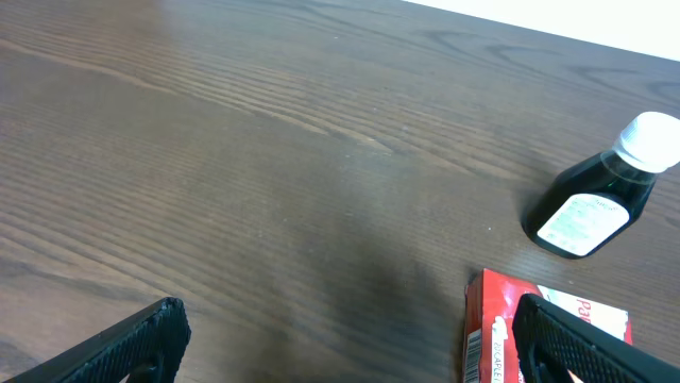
the on-screen vertical direction for getting the white cap @ (648, 143) to the red box @ (494, 292) is down
In the photo, the red box @ (494, 292) appears, relative to the white cap @ (648, 143), more to the left.
